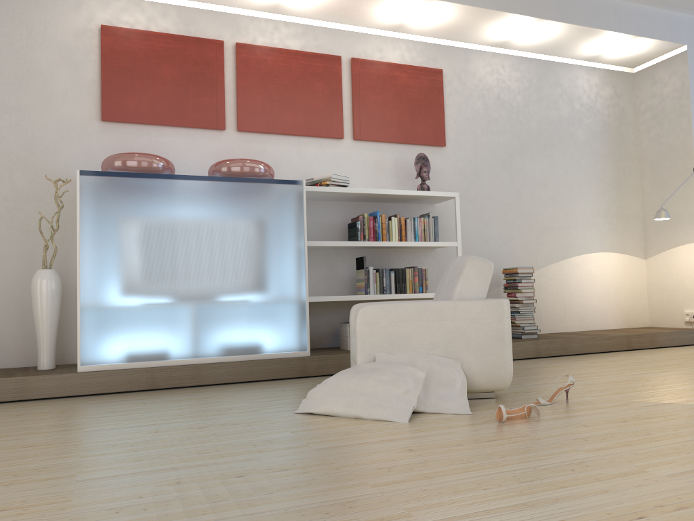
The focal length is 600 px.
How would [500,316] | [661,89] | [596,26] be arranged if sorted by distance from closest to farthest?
[500,316], [596,26], [661,89]

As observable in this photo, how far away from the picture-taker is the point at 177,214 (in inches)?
174

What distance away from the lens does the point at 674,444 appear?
2.37 metres

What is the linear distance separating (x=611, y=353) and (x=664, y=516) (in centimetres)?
450

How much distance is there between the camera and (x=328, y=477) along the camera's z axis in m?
2.07

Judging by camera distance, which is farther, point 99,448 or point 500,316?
point 500,316

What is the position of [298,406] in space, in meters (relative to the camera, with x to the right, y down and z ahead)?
(-0.28, 0.84, 3.45)

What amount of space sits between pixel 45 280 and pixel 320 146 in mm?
2610

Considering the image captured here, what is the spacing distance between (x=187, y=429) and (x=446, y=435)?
1.25 metres

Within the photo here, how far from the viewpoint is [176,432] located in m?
2.86

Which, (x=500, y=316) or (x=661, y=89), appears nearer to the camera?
(x=500, y=316)

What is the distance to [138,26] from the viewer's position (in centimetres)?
506

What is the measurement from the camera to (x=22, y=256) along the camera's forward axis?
462 cm

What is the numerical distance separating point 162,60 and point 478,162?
10.6 feet

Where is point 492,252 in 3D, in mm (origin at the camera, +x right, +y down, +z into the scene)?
(1512, -81, 6249)

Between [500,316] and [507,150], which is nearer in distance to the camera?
[500,316]

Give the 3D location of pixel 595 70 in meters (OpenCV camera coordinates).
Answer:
(2.88, -2.20, 6.96)

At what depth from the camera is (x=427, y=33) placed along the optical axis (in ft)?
19.8

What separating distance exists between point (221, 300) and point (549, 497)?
3132mm

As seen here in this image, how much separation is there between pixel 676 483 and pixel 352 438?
126 centimetres

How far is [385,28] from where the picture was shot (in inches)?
232

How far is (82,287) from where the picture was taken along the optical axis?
4143 millimetres

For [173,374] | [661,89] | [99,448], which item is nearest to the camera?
[99,448]
